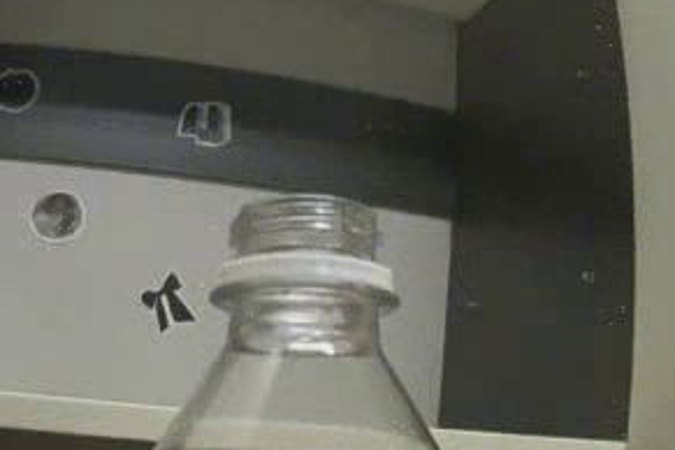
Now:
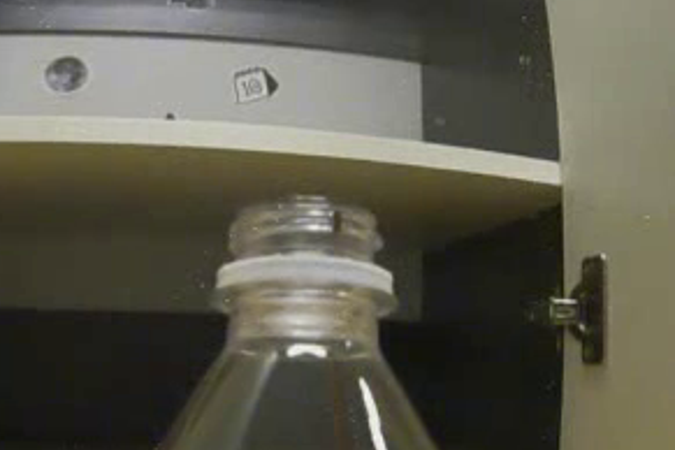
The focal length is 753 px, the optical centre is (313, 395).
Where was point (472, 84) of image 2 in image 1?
[518, 273]
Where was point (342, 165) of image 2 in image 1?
out of view
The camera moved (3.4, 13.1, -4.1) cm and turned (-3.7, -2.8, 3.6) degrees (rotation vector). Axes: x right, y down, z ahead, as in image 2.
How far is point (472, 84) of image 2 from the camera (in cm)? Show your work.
Match in image 1: (518, 273)
Lens distortion: too large to triangulate
Depth ~ 50.6 cm
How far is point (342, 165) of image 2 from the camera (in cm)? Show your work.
Match in image 1: out of view, so can't triangulate
Depth ~ 35.7 cm
